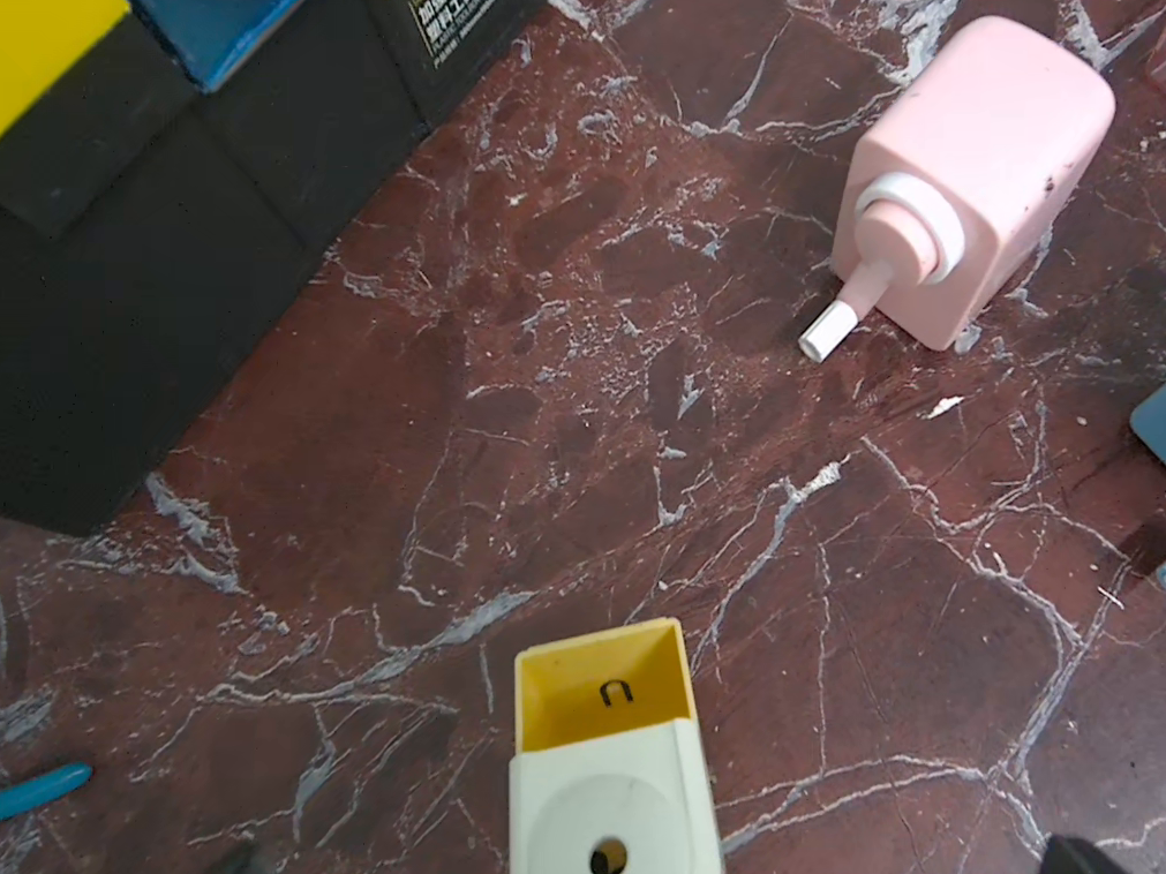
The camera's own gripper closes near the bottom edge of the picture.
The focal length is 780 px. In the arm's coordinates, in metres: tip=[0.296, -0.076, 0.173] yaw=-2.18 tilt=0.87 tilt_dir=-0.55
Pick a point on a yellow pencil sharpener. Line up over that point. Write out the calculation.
Yellow pencil sharpener: at (615, 797)
Going straight down, the gripper lands at: (682, 832)
Error right in the image ≈ -0.015 m
Error up in the image ≈ 0.006 m
Image right, in the arm's axes = (cos(yaw), sin(yaw)) = (cos(-2.18), sin(-2.18)) = (-0.572, -0.820)
Image up, in the arm's axes = (-sin(yaw), cos(yaw)) = (0.820, -0.572)
Move = error right · image right + error up · image up = -0.015 · (-0.572, -0.820) + 0.006 · (0.820, -0.572) = (0.013, 0.009) m
New position = tip + move = (0.296, -0.076) + (0.013, 0.009) = (0.309, -0.067) m
Length of the move = √(0.013² + 0.009²) = 0.016 m
Lined up to begin with (within 0.02 m)? 0.016 < 0.02, so yes
